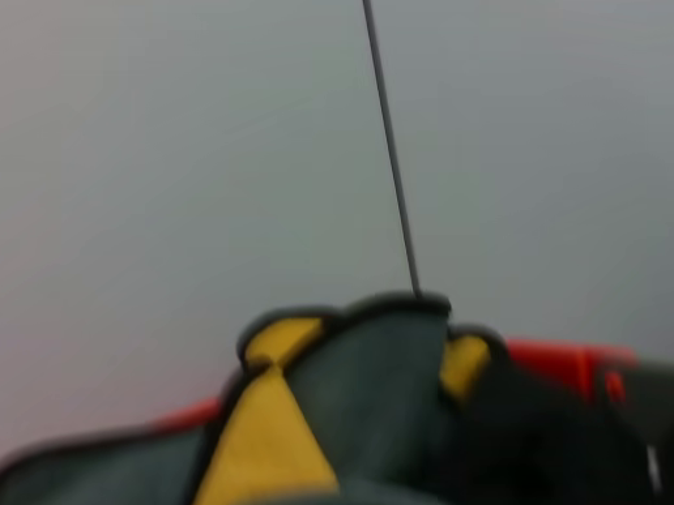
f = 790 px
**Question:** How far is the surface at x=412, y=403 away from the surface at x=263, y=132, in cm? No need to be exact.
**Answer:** Roughly 15 cm in a straight line.

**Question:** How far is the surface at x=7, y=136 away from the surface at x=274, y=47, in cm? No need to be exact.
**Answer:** Roughly 14 cm in a straight line.

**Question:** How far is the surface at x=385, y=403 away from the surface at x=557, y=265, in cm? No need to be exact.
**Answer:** Roughly 14 cm in a straight line.

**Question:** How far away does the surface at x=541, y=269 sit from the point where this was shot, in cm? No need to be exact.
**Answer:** I'd estimate 44 cm.

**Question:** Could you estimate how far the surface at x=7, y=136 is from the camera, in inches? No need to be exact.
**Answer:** About 14 in from the camera.

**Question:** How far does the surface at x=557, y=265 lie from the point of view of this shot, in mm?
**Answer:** It's roughly 444 mm from the lens.

